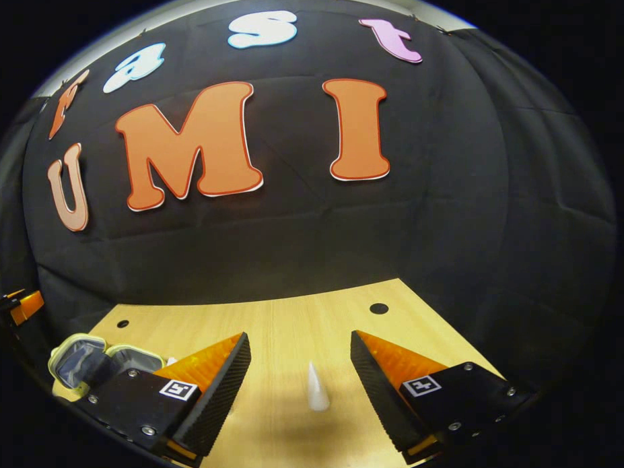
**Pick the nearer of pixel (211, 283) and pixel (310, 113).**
pixel (310, 113)

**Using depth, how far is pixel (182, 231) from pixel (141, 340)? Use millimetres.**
around 419 mm

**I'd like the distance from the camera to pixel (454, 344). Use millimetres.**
around 368 mm

